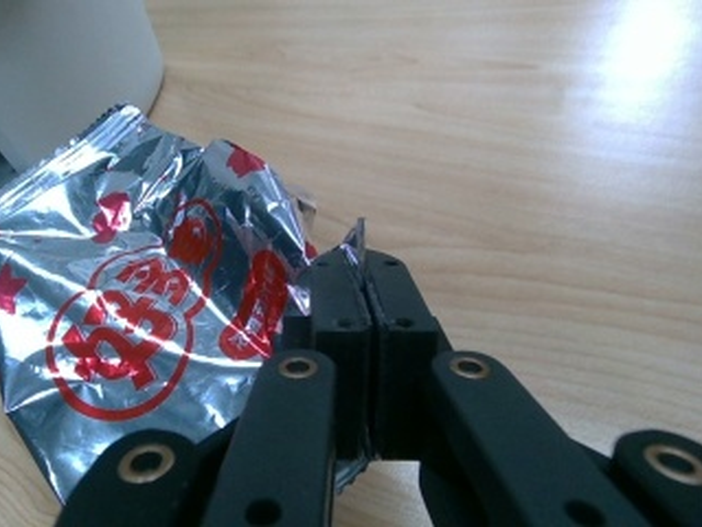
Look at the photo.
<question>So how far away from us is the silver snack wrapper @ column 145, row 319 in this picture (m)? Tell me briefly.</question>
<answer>It's roughly 0.116 m from the lens.</answer>
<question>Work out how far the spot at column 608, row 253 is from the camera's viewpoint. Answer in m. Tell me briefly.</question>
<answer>0.186 m or so.</answer>
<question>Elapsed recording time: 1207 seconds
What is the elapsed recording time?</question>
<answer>The elapsed recording time is 1207 seconds.</answer>
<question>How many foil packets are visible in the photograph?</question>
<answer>There is one foil packet visible.</answer>
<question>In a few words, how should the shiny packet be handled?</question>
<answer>Grip gently by its edge.</answer>
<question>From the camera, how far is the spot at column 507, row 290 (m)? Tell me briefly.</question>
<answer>Approximately 0.181 m.</answer>
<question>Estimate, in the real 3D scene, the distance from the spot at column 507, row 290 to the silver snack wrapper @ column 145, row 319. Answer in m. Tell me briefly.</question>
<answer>About 0.127 m.</answer>
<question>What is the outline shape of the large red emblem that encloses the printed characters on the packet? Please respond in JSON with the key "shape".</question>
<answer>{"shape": "gourd"}</answer>
